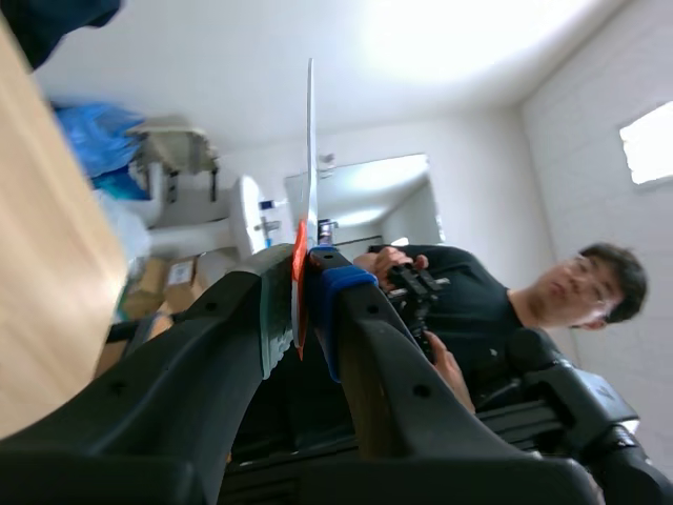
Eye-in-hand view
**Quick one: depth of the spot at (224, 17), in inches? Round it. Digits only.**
52

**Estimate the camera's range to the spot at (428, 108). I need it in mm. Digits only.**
2189

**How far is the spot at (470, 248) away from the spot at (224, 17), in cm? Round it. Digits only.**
165

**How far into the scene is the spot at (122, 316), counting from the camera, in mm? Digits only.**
2094

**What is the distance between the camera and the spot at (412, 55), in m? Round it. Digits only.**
1.69

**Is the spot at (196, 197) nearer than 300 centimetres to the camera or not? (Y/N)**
Y

